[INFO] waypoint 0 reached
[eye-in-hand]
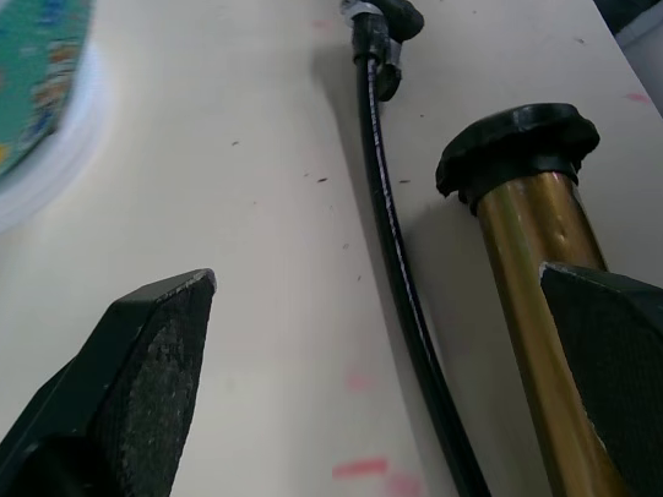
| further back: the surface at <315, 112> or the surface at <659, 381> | The surface at <315, 112> |
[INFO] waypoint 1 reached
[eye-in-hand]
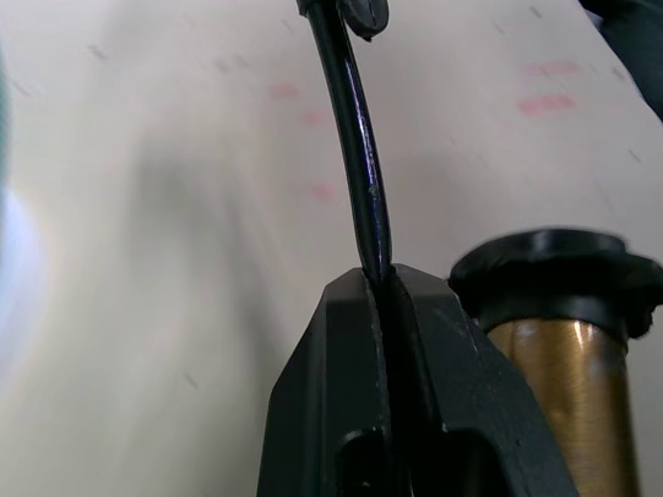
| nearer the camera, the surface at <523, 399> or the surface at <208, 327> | The surface at <523, 399> |
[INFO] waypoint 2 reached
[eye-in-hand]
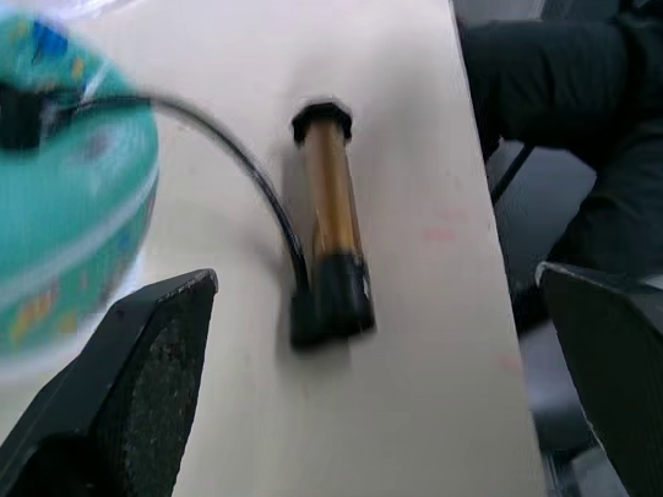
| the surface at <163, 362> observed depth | 73 millimeters |
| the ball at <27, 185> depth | 179 millimeters |
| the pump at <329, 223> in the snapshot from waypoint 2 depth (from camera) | 270 millimeters |
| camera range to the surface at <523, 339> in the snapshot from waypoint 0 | 125 millimeters |
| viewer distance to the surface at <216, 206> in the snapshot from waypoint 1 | 154 millimeters |
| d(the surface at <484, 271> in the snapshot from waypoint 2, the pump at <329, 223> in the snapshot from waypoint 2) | 96 millimeters |
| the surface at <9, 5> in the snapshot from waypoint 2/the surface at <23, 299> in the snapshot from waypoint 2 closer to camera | The surface at <23, 299> in the snapshot from waypoint 2 |
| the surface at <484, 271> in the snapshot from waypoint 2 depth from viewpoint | 284 millimeters |
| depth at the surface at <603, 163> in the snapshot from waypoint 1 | 162 millimeters |
